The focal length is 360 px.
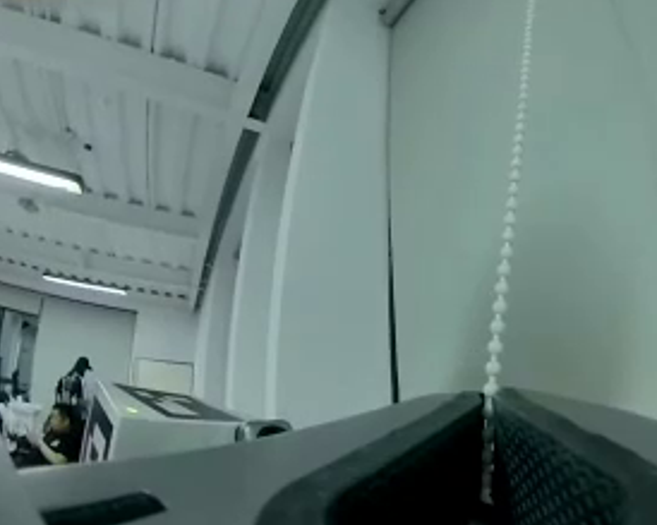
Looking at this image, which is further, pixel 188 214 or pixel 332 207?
pixel 188 214

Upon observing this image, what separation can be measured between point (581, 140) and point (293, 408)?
0.654 meters

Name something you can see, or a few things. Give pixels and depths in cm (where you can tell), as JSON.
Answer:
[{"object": "blind", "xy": [636, 183], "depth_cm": 28.0}, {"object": "bead chain", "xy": [509, 209]}]

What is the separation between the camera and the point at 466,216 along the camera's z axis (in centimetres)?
55.9

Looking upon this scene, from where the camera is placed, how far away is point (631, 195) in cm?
28.6

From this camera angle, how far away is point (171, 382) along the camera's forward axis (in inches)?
246.98

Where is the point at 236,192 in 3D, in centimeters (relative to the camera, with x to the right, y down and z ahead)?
(-70.9, -50.9, 289.3)

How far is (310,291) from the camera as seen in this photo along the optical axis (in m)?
0.774

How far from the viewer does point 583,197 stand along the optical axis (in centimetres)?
34.7

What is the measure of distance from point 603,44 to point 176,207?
3741 millimetres

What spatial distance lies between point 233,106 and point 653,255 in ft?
6.895

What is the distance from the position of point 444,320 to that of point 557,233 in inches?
9.61

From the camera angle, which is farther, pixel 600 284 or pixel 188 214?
pixel 188 214

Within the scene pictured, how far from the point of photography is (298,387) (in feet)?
2.319

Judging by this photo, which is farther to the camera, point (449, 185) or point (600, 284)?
point (449, 185)

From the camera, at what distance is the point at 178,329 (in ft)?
21.706

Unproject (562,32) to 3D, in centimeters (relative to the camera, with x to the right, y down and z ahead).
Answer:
(33.2, -36.2, 41.0)

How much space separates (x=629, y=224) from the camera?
0.938ft
